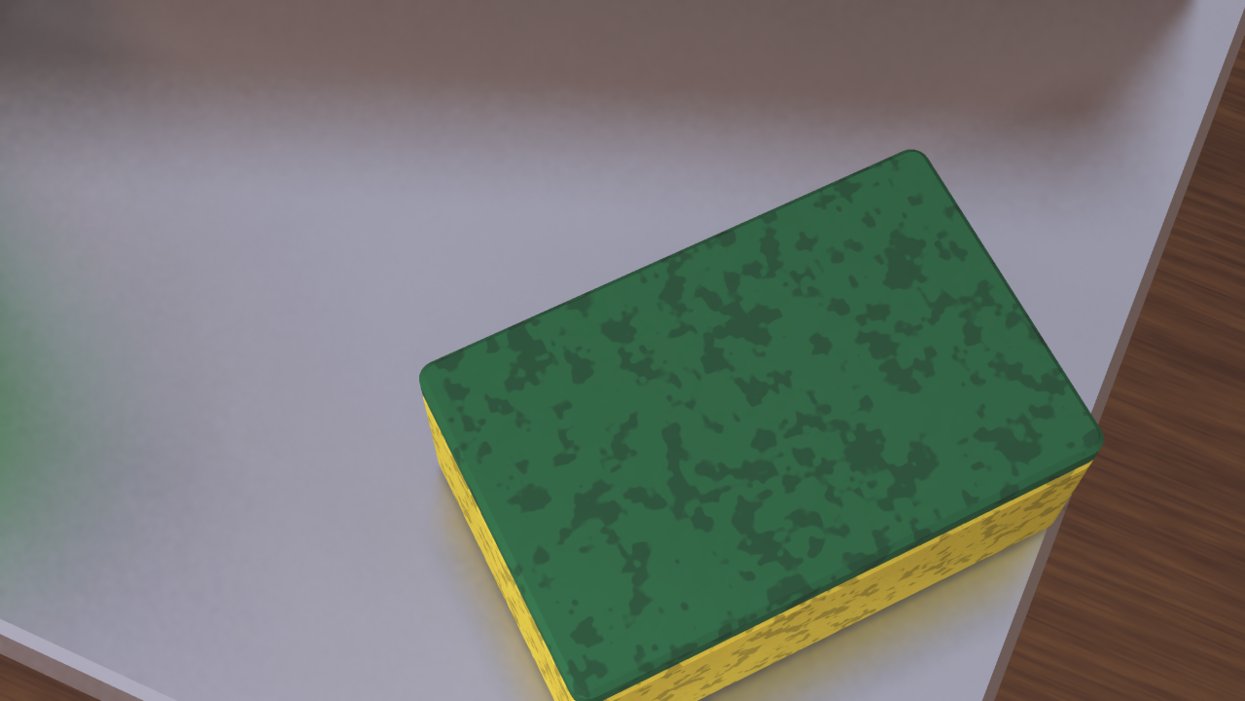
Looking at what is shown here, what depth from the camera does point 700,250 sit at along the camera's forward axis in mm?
310

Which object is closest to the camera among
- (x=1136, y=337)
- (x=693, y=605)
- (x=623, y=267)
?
(x=693, y=605)

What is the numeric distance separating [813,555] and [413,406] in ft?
0.277

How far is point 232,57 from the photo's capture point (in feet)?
1.210

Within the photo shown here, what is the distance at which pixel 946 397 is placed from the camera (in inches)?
11.81

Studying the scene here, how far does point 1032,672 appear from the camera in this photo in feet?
3.723

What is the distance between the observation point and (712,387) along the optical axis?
0.301m

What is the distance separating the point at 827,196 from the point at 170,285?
0.393 ft

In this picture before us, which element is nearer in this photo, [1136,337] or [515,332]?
[515,332]

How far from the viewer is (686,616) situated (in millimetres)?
286

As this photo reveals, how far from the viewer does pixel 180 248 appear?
352 mm

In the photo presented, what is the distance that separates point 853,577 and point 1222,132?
1.064 m

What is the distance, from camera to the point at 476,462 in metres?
0.296

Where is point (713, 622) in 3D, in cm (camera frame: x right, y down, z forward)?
(1.3, 4.0, 28.6)

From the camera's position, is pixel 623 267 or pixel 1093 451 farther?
pixel 623 267

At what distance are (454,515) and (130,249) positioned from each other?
3.09 inches

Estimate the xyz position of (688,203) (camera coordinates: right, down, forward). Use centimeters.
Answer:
(1.2, -2.7, 35.6)

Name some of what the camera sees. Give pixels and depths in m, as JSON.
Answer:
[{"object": "sponge", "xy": [757, 439], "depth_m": 0.297}]
